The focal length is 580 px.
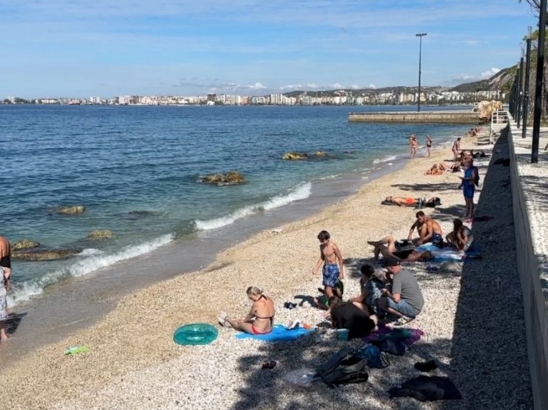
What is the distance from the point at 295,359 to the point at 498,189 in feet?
47.1

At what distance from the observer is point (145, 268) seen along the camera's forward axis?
14.7 meters

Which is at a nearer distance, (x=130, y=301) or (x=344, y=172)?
(x=130, y=301)

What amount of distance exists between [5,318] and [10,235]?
10.7 metres

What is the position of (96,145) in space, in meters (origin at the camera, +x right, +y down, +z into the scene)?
(-17.36, -5.81, 57.03)

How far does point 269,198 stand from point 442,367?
19.0m

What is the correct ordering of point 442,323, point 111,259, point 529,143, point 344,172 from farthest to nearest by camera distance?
point 344,172 > point 529,143 > point 111,259 > point 442,323

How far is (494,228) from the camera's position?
14.0 metres

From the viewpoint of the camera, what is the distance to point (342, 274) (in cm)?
1027

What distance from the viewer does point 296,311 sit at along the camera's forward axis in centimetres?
998

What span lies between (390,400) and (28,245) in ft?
45.4

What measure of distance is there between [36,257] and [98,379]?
9.21 meters

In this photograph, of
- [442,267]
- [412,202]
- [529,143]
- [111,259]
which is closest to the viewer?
[442,267]

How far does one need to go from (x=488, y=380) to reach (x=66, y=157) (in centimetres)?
4416

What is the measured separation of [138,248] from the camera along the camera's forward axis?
16.6 m

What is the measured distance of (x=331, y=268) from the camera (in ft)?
32.9

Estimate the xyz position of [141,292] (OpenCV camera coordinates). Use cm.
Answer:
(-279, 185, 1233)

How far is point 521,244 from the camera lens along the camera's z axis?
922 centimetres

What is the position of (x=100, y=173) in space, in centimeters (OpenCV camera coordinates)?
(-1070, -194, 3597)

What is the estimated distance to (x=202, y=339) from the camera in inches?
350

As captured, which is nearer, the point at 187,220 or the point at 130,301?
the point at 130,301

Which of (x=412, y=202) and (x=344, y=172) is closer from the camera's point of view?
(x=412, y=202)

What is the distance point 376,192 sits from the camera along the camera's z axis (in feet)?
77.8
